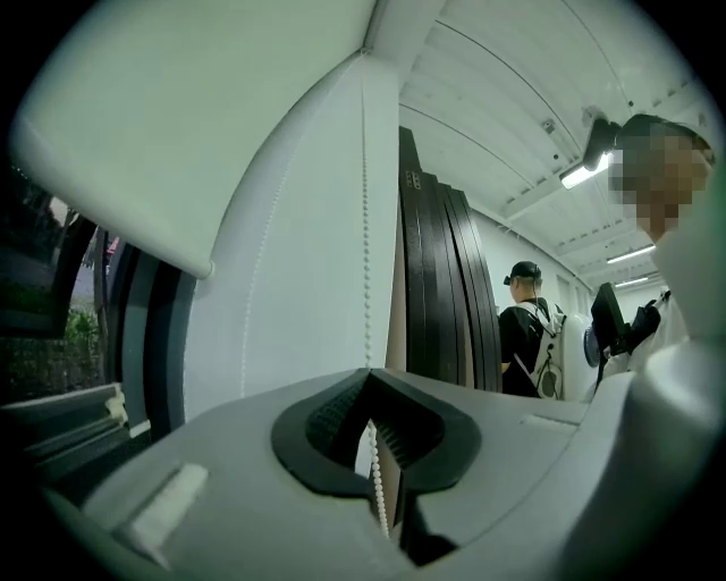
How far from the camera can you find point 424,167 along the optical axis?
1.518 m

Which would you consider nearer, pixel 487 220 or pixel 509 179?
pixel 509 179

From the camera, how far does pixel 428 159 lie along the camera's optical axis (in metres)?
1.422

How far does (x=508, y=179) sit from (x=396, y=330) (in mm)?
2250

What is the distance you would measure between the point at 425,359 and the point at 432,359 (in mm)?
15

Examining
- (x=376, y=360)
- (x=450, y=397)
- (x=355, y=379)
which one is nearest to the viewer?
(x=450, y=397)

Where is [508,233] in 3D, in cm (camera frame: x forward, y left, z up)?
(192.6, -203.4, 77.4)

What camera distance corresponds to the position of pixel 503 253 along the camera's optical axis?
1771mm

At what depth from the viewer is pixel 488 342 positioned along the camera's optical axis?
44.7cm

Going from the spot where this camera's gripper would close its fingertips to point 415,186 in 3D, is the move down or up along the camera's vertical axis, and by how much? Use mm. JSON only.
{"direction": "up", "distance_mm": 282}

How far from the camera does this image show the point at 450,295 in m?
0.443

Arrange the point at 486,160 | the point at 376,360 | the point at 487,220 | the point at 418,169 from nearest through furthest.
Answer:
the point at 376,360
the point at 418,169
the point at 486,160
the point at 487,220

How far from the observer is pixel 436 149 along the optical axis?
4.250ft

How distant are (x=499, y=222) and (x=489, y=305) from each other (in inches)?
84.14

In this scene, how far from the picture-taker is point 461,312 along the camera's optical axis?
44.3 centimetres

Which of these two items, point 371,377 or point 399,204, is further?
point 399,204

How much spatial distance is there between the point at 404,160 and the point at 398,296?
335 mm

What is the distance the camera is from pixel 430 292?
0.300 meters

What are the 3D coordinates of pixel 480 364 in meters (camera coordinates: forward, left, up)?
(0.424, -0.343, -0.227)

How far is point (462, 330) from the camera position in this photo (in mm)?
432

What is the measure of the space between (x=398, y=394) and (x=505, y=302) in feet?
7.072

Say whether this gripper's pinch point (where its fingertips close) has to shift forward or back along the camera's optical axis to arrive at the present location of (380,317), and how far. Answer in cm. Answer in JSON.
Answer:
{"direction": "forward", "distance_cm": 10.6}

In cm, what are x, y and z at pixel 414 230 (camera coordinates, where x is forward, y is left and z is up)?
(31.7, -9.8, 11.2)

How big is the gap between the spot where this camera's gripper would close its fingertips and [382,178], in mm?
294

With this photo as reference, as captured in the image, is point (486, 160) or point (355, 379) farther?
point (486, 160)

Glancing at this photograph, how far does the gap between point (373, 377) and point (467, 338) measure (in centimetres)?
45.5

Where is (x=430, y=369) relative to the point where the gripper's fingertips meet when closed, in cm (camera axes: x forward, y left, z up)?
(16.2, -10.8, -8.9)
